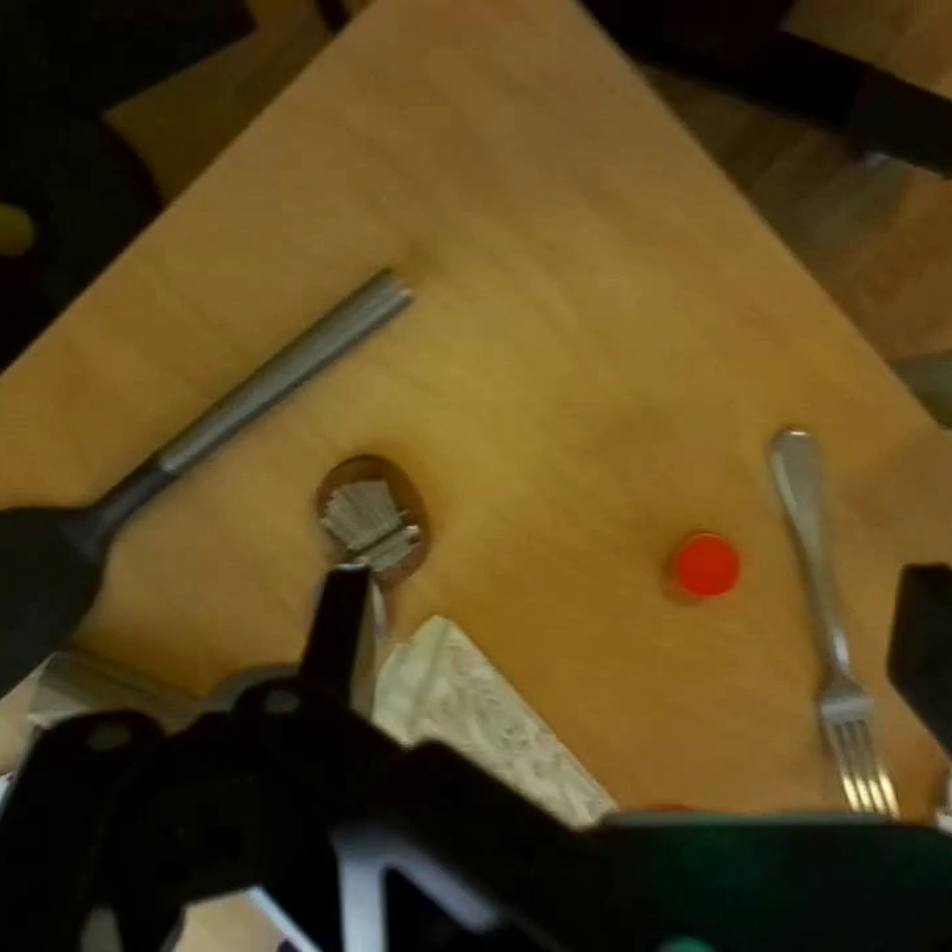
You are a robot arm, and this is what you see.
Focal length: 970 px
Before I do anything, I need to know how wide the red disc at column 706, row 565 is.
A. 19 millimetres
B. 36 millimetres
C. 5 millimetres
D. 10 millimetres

B.

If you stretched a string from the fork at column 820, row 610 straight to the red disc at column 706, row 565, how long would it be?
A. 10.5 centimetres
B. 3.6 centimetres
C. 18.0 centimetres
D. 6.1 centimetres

D.

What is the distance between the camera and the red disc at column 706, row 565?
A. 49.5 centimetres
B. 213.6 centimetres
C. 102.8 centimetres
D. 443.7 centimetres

A.

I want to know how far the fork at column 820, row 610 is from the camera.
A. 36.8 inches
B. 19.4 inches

B.

